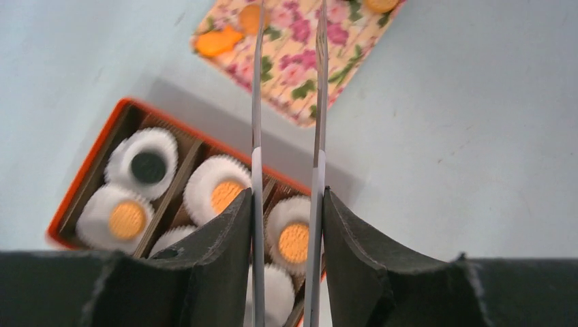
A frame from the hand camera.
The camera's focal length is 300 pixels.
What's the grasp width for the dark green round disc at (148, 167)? 48 millimetres.
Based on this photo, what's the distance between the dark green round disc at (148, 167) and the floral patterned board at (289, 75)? 227 millimetres.
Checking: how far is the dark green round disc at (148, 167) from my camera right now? 393 millimetres.
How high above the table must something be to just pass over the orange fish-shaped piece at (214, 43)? 20 millimetres.
